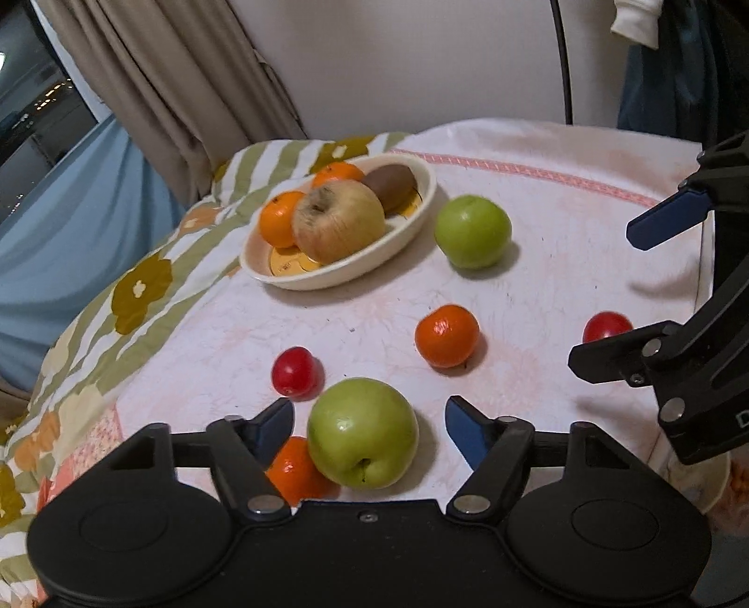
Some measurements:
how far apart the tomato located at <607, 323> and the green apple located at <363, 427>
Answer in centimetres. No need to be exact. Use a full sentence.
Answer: Between the tomato located at <607, 323> and the green apple located at <363, 427>, the distance is 13 centimetres.
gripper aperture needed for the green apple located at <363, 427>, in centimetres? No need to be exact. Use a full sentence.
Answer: The estimated width of the green apple located at <363, 427> is 5 centimetres.
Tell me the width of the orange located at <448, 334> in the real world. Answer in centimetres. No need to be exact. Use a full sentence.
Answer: The orange located at <448, 334> has a width of 4 centimetres.
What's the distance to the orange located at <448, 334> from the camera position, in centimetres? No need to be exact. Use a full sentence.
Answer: From the viewpoint of this photo, the orange located at <448, 334> is 18 centimetres away.
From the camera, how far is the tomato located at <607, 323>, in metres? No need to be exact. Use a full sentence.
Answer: The estimated depth of the tomato located at <607, 323> from the camera is 0.15 metres.
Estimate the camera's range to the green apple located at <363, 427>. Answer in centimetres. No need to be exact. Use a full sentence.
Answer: The distance from the camera to the green apple located at <363, 427> is 14 centimetres.
